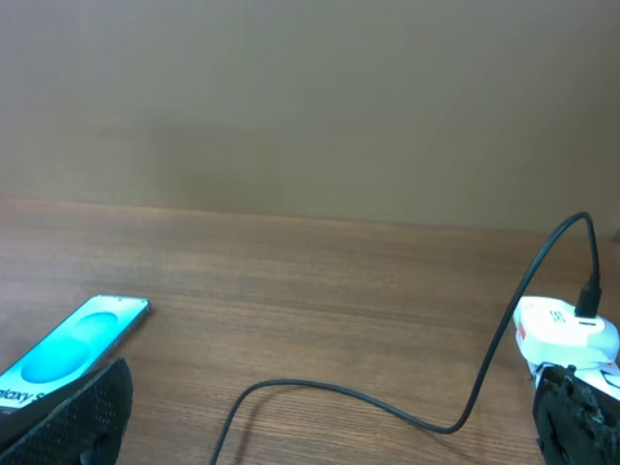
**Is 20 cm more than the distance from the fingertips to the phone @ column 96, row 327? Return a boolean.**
False

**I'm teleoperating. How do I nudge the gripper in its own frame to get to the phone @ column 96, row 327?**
22.6 cm left; 17.4 cm down; 24.5 cm forward

